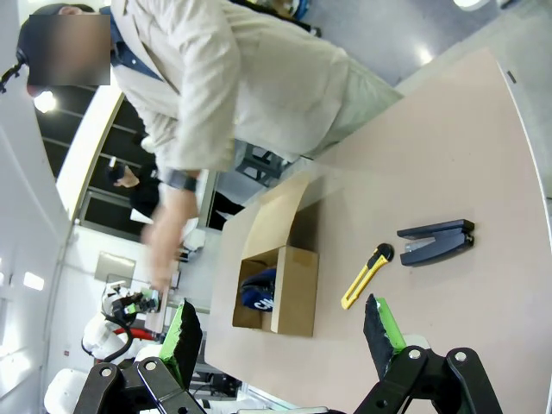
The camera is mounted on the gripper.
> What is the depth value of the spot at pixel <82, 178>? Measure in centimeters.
540.4 cm.
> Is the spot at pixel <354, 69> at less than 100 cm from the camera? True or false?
True.
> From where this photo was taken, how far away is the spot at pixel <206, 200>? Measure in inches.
80.7 in.
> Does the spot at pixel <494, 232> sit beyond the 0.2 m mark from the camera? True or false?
True.
